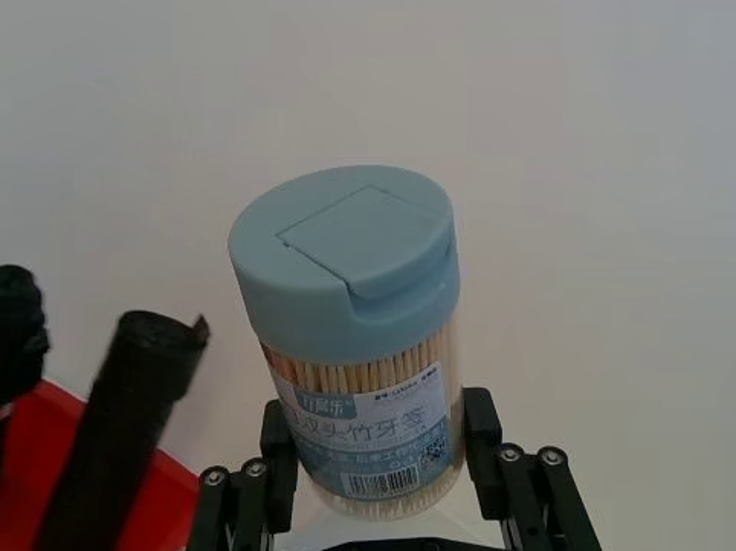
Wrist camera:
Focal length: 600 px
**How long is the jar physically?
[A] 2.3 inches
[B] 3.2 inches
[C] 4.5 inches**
B

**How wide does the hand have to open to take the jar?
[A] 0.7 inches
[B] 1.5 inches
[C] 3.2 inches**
B

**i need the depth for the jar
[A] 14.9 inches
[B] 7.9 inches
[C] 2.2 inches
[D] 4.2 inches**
D

